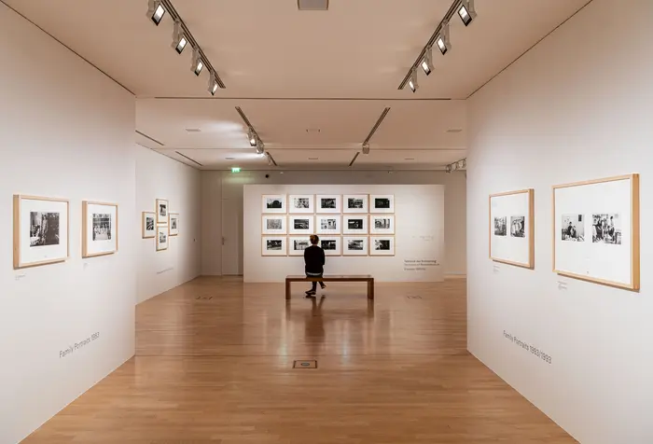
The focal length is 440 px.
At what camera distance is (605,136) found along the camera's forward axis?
361cm

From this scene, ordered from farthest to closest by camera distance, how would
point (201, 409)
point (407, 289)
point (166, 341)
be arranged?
point (407, 289)
point (166, 341)
point (201, 409)

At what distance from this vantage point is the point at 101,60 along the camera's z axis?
17.1 feet

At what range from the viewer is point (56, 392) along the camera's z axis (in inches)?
179

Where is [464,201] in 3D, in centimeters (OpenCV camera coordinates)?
(522, -76, 1689)

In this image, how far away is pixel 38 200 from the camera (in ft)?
14.1

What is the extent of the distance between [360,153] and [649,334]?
9.92 m

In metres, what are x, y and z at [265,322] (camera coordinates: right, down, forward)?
(-1.20, 1.97, 8.75)

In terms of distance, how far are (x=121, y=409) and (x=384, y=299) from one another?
7.72 metres

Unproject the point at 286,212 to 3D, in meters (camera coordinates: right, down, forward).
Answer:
(-1.32, -0.33, 14.87)

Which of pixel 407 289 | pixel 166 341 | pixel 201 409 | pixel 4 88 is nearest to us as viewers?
pixel 4 88

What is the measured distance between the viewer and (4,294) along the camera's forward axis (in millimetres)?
3822

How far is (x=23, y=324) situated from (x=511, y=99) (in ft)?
18.6

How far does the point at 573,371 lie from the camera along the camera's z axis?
4.01m

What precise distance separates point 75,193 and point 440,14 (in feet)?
14.1

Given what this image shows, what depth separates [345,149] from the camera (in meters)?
11.9

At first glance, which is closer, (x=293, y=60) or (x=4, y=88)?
(x=4, y=88)

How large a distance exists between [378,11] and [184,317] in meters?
7.29

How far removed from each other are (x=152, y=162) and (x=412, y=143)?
6.83 metres

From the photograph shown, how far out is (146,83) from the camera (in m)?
6.10

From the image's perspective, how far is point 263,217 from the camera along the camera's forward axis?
14.9 metres

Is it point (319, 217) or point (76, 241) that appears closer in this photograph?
point (76, 241)

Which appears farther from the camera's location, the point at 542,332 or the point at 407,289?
the point at 407,289
